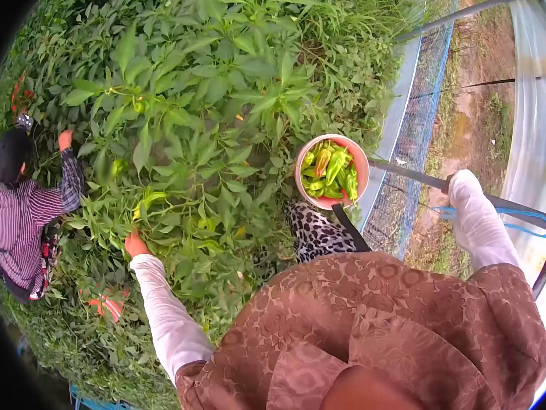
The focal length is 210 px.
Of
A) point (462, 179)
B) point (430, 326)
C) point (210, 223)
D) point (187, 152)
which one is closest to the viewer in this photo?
point (430, 326)

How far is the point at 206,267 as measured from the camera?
2.123 ft

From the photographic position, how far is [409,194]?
5.107ft

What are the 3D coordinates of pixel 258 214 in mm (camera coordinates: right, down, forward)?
(-44, 28, 641)

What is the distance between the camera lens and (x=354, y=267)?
0.268m

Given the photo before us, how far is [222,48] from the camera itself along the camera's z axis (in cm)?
34.3

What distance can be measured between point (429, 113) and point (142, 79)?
6.465ft

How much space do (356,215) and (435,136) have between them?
4.355 feet

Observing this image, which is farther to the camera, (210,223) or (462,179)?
(210,223)

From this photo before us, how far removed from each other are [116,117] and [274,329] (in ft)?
1.378

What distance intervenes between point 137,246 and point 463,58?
138.47 inches

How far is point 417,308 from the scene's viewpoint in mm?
166

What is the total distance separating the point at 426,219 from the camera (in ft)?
6.362

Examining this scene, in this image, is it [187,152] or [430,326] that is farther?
[187,152]

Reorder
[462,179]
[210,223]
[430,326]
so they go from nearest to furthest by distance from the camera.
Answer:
1. [430,326]
2. [462,179]
3. [210,223]

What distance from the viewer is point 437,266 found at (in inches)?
84.61

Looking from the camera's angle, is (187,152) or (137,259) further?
(187,152)

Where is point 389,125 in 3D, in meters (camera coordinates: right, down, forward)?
(0.613, -0.421, 0.934)

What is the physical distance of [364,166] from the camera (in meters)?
0.844

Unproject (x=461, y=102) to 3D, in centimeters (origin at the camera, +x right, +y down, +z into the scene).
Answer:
(229.3, -124.1, 155.3)

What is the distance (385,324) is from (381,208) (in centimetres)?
160.4

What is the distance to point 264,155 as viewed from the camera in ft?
3.486

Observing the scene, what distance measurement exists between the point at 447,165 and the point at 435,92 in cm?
111.4
